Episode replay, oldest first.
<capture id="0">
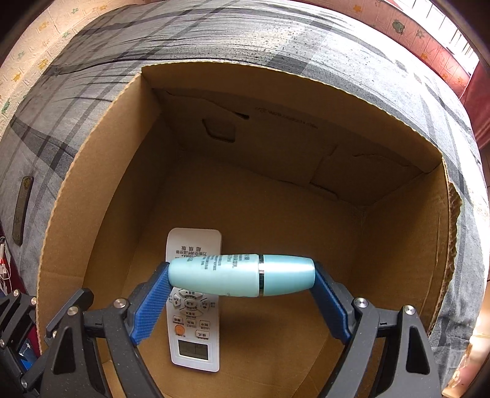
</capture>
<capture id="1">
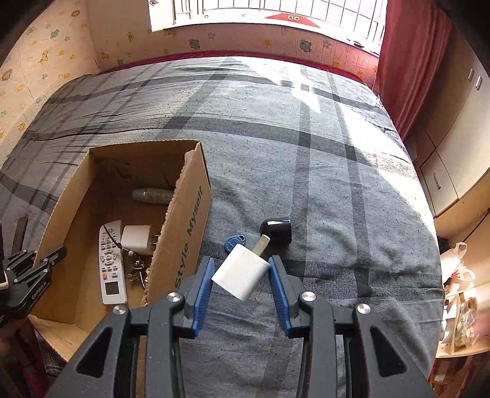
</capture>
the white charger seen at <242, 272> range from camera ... 10.8 cm
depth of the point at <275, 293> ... 9.4 cm
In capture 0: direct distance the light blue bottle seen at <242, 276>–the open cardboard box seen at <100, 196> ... 10.5 cm
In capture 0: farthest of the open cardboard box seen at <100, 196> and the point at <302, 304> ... the point at <302, 304>
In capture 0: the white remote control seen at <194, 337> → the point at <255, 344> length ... 5.5 cm
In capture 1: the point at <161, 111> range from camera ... 44.5 cm
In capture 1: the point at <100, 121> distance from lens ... 45.9 cm
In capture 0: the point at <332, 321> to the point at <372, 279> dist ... 7.6 cm
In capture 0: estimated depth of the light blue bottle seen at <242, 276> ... 9.8 cm
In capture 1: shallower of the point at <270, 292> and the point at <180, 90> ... the point at <270, 292>
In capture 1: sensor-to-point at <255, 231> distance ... 28.1 cm
